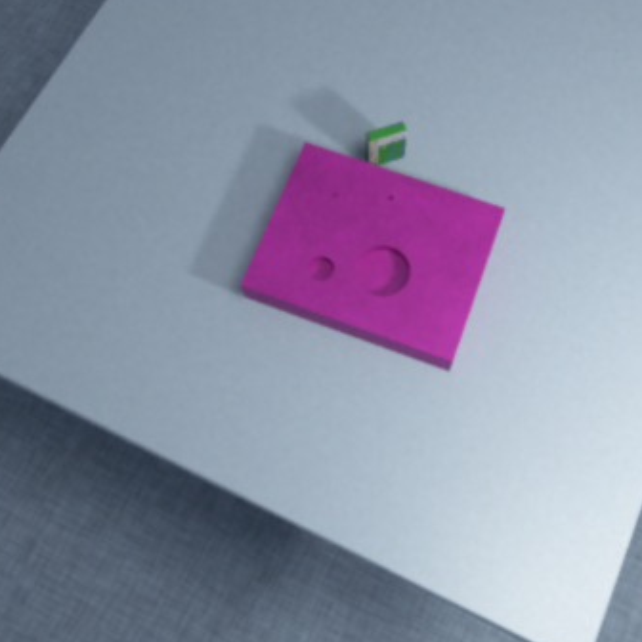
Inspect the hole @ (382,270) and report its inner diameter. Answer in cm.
5.4
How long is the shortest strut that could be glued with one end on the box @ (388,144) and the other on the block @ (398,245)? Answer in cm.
1.1
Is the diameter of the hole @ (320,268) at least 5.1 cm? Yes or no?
no
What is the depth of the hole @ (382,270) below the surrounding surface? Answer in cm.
1.3
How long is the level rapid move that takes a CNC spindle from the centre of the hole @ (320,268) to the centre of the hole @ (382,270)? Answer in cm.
6.1
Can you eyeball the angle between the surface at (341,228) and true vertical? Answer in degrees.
90
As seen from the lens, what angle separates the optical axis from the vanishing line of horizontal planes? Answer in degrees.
72
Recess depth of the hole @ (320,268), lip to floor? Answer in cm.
1.0
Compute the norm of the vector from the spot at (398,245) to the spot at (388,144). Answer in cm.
11.2
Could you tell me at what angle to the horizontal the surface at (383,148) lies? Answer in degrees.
89
